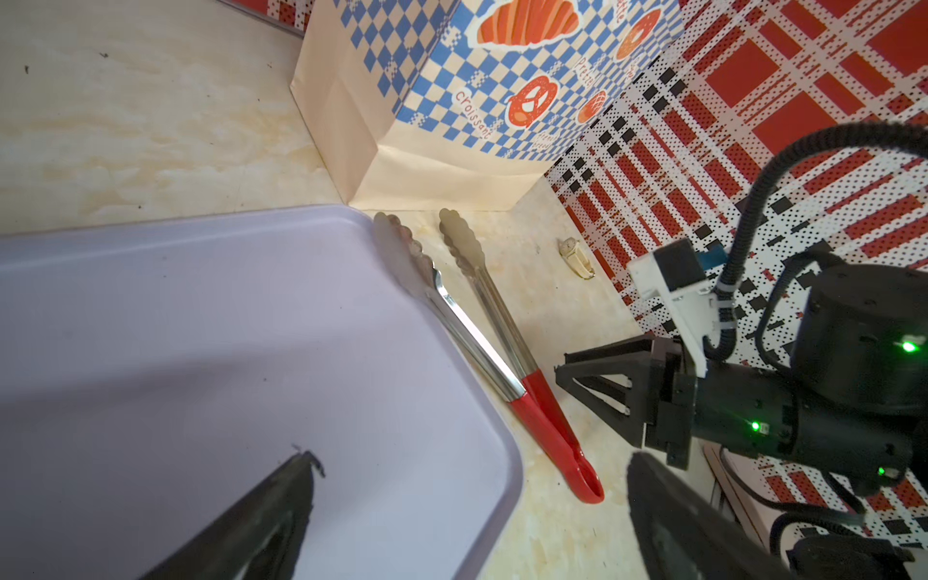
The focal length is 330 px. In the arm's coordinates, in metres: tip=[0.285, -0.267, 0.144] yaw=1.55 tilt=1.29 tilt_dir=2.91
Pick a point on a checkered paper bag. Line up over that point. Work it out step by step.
Checkered paper bag: at (446, 95)
Spot straight below the gripper: (321, 541)
Gap right in the image ≈ -0.022 m (measured in the arm's xy plane; from this camera angle, the point appears right of the landing spot)
Gap up in the image ≈ 0.239 m
Image right, in the arm's axes = (cos(yaw), sin(yaw)) = (cos(1.55), sin(1.55)) = (0.021, 1.000)
Image up, in the arm's axes = (-sin(yaw), cos(yaw)) = (-1.000, 0.021)
Move = gap right × image right + gap up × image up = -0.022 × (0.021, 1.000) + 0.239 × (-1.000, 0.021) = (-0.239, -0.017) m
New position = tip + move = (0.285, -0.267) + (-0.239, -0.017) = (0.046, -0.284) m
Length of the move = √((-0.239)² + (-0.017)²) = 0.240 m
Lined up to begin with (within 0.02 m)? 0.240 ≥ 0.02, so no
